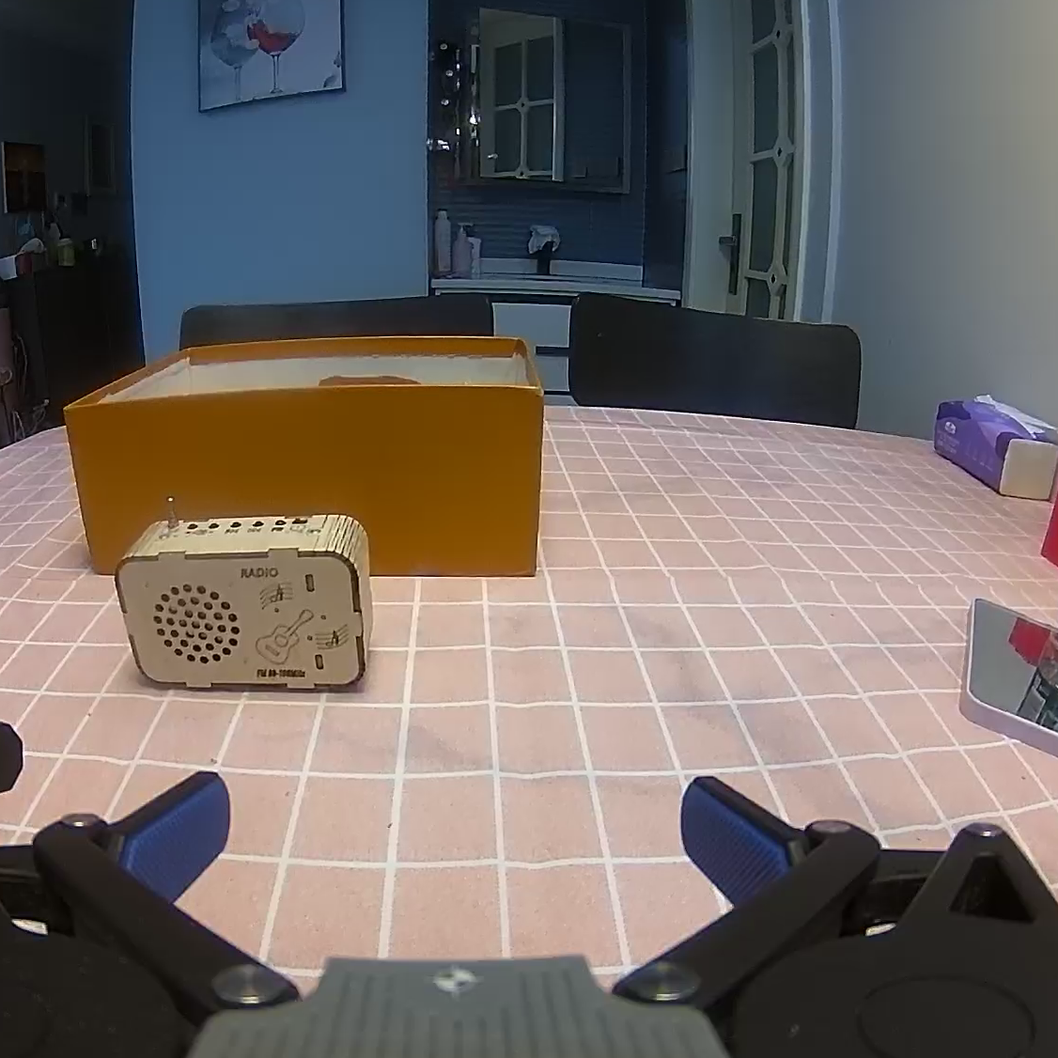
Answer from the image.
(1) Which side of the small beige speaker-like box at (221, 600) do I nudge, right or left, so it ends up closer to the middle of the image?
Solution: left
(2) Would shoving the tissue pack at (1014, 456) leftward bring it closer to the middle of the picture?
Solution: yes
(3) Suppose a robot must pull the tissue pack, not push it, so it ends up further off-centre in the image. Which side of the tissue pack should the gripper hold, left or right?
Solution: right
(4) Where should a robot be, left or right of the small beige speaker-like box at (221, 600), to pull it away from the side edge of the picture it's nearest?
Solution: right
